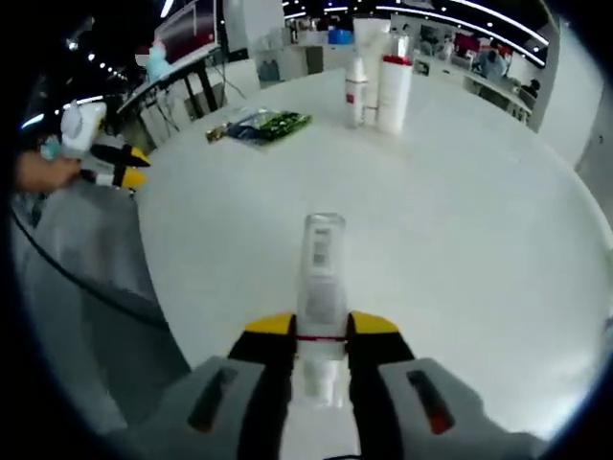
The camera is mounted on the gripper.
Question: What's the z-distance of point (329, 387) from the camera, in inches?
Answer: About 4.1 inches from the camera.

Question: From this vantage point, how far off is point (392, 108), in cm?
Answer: Its depth is about 24.3 centimetres.

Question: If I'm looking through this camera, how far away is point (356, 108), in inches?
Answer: 10.4 inches from the camera.

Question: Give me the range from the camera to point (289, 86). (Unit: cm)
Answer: It's 48.8 centimetres away.

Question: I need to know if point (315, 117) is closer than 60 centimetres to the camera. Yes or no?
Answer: Yes

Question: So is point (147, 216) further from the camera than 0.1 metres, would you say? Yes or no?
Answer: Yes

